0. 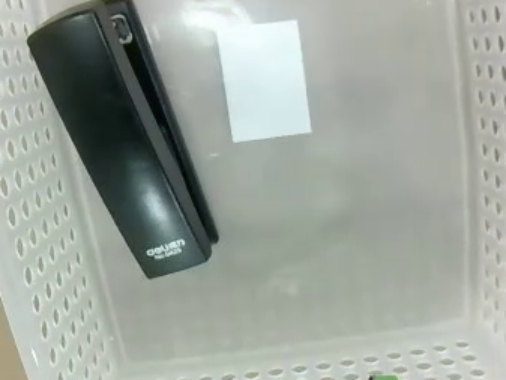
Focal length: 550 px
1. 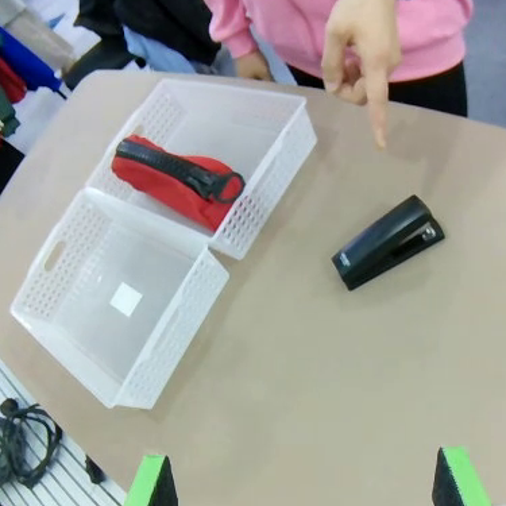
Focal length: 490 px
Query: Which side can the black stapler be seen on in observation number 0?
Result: left
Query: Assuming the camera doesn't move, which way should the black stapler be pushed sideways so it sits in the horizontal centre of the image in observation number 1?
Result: left
